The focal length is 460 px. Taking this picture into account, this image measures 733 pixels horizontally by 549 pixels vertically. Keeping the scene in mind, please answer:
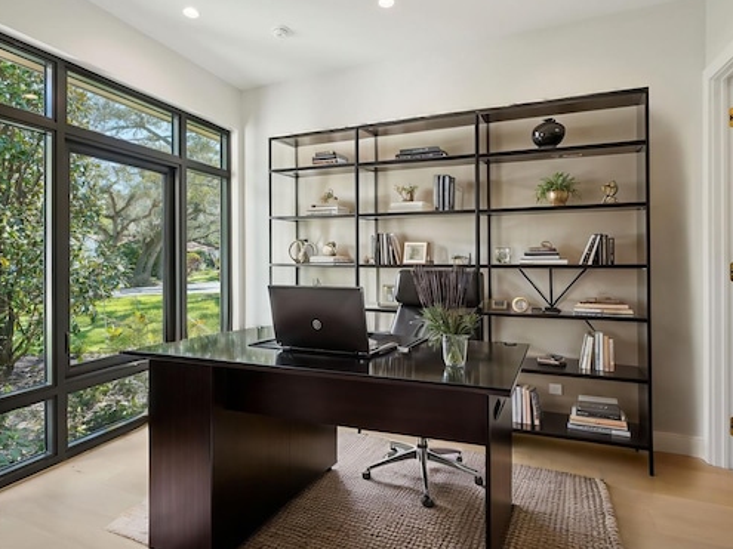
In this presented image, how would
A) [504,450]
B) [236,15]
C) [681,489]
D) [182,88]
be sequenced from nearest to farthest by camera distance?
1. [504,450]
2. [681,489]
3. [236,15]
4. [182,88]

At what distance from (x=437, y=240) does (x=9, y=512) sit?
3.01 m

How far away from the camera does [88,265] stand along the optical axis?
3013 mm

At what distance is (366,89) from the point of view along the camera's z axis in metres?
3.81

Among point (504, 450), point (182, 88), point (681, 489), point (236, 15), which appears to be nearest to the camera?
point (504, 450)

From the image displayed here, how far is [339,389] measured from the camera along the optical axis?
6.08 ft

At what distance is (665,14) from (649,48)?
0.22 m

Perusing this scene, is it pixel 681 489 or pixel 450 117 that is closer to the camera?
pixel 681 489

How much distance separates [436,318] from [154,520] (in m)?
1.46

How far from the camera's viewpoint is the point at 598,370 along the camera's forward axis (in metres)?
2.94

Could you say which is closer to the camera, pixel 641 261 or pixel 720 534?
pixel 720 534

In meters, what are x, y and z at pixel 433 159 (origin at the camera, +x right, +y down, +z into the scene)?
(0.48, -0.84, 3.30)

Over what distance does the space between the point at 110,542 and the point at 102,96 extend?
106 inches

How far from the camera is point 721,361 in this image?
277 cm

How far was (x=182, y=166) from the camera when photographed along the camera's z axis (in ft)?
12.1

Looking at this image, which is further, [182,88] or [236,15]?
[182,88]

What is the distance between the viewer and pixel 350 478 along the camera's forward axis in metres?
2.58

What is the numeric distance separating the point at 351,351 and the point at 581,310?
180cm

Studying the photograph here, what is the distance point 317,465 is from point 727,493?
2175mm

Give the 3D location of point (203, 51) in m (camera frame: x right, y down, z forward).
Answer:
(-1.28, -1.75, 3.51)

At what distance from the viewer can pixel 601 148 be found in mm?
2886

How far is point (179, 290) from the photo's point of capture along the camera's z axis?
12.1 feet

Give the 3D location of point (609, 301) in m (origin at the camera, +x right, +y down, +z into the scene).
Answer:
(1.57, 0.17, 3.01)
